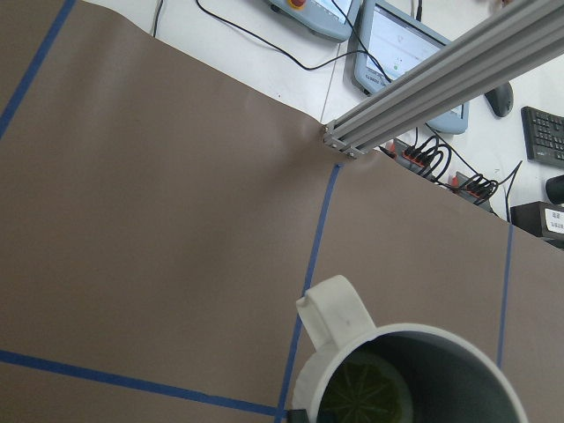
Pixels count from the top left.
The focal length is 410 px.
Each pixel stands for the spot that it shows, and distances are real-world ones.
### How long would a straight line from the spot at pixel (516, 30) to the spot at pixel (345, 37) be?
About 0.467 meters.

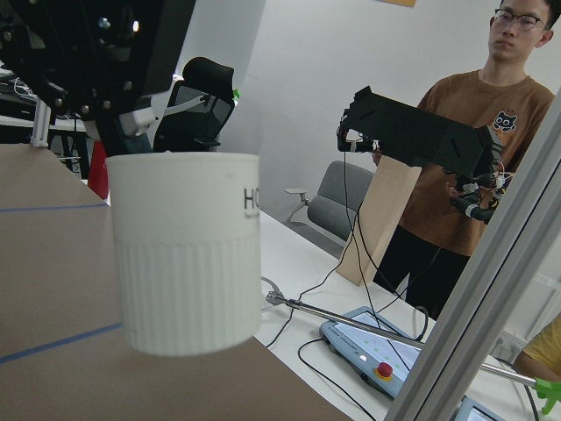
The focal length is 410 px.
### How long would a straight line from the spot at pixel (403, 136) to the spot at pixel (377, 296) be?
About 0.477 meters.

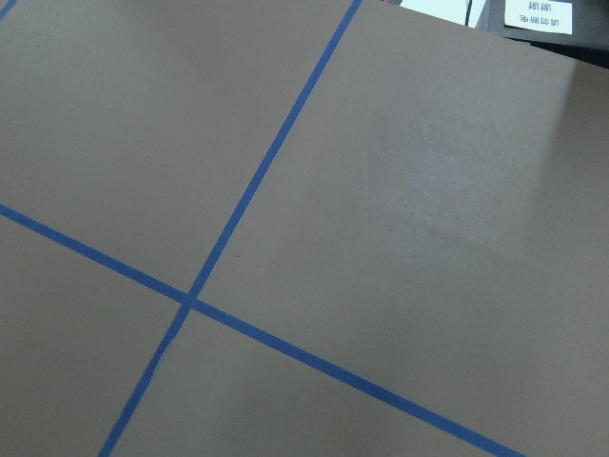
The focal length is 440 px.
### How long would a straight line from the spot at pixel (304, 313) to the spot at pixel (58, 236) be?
About 0.259 meters.

